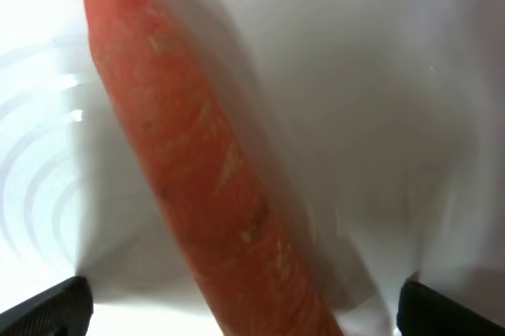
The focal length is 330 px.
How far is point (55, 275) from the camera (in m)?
0.093
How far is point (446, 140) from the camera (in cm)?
6.8
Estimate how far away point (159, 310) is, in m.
0.100
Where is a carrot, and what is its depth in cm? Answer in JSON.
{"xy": [276, 322], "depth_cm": 8.1}
